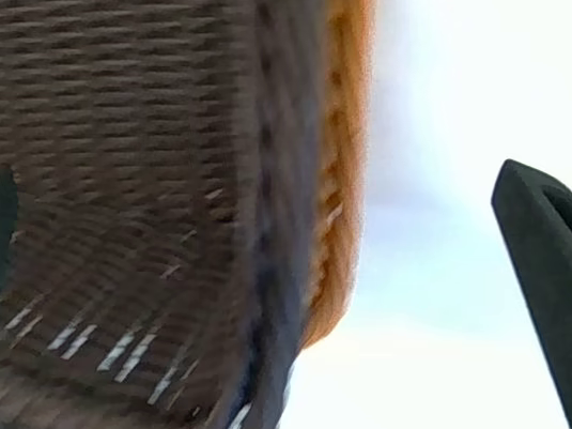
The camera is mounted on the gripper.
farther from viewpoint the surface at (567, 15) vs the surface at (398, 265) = the surface at (398, 265)
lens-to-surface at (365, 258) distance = 35.4 cm
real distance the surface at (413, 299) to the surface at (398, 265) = 1.8 cm
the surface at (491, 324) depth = 34.7 cm
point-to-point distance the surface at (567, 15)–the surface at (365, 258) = 13.9 cm
